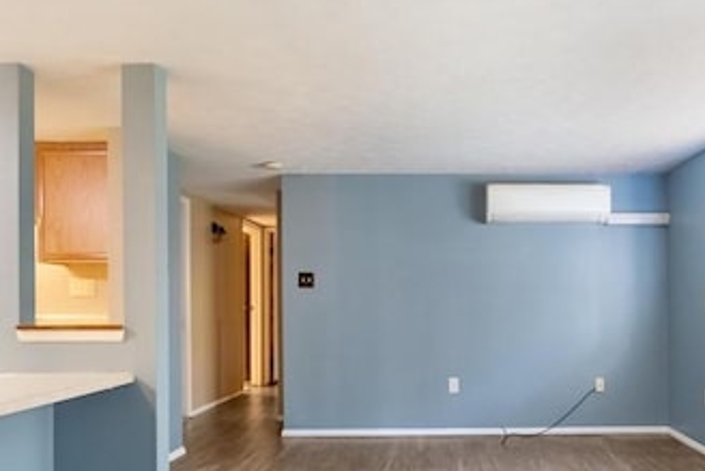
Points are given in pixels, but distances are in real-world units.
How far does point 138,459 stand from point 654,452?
334 centimetres

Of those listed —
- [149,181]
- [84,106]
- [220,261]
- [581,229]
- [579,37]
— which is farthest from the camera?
[220,261]

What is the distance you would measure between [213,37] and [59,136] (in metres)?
2.13

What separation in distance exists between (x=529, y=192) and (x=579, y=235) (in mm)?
578

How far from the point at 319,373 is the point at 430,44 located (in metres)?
3.18

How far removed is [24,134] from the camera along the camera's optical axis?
317cm

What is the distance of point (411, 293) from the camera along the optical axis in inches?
198

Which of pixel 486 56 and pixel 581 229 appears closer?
pixel 486 56

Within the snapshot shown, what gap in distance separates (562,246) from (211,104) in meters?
2.89

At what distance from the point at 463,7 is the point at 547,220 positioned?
288 centimetres

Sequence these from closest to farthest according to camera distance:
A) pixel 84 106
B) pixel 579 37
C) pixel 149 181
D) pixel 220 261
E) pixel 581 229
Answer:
1. pixel 579 37
2. pixel 149 181
3. pixel 84 106
4. pixel 581 229
5. pixel 220 261

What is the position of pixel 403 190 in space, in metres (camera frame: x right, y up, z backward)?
(0.45, 0.36, -5.13)

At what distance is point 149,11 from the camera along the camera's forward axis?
2.51 m

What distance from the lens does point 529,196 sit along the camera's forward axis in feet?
15.7

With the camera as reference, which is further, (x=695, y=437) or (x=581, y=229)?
(x=581, y=229)

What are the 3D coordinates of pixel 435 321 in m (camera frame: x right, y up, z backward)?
(0.70, -0.71, -4.97)

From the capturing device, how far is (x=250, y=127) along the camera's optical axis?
13.0 feet

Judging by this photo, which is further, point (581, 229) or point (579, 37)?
point (581, 229)

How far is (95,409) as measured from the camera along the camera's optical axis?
3002mm

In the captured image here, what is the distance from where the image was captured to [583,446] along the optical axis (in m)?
4.28

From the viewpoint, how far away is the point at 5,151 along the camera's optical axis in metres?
3.13

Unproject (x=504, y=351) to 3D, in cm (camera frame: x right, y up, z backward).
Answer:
(126, -96, -486)

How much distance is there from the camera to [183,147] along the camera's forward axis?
14.8 ft
